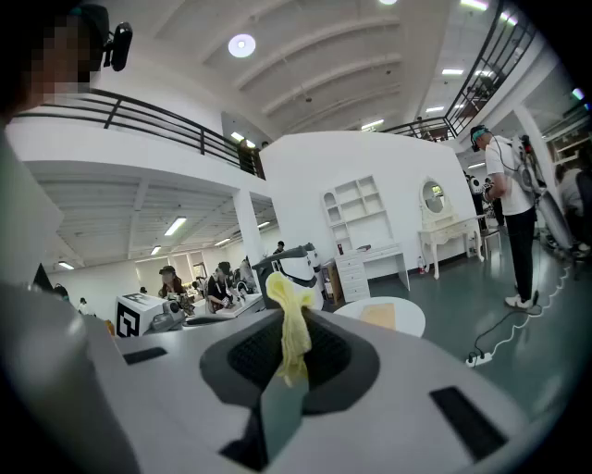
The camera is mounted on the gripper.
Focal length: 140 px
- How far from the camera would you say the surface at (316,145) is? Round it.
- 8 ft
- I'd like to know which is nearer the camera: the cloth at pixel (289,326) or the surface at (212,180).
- The cloth at pixel (289,326)
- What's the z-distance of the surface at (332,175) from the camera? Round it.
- 8 ft
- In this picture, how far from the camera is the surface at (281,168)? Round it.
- 10 ft
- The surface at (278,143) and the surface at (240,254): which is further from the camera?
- The surface at (240,254)
